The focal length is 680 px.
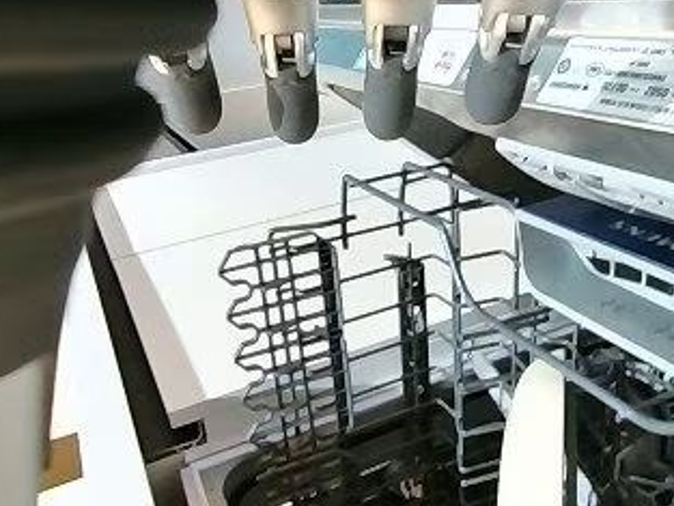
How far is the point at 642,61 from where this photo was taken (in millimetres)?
218

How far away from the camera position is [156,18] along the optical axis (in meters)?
0.060

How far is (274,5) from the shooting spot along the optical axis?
144mm

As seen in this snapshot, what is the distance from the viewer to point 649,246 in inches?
12.90

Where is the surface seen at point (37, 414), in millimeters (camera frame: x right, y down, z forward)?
(-30, 16, 67)

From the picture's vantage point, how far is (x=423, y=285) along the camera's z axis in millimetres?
570

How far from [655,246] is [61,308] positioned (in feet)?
1.024

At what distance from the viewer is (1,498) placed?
6.6 cm

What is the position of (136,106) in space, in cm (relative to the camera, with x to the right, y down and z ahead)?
(-1.8, -1.3, 6.3)

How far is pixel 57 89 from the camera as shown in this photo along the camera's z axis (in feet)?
0.175

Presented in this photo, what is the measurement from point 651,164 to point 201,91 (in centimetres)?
15.2

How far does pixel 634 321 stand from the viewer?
0.338m

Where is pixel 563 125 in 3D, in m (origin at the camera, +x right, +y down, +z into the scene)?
(0.081, -0.045, 0.258)

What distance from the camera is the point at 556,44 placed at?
0.252 m
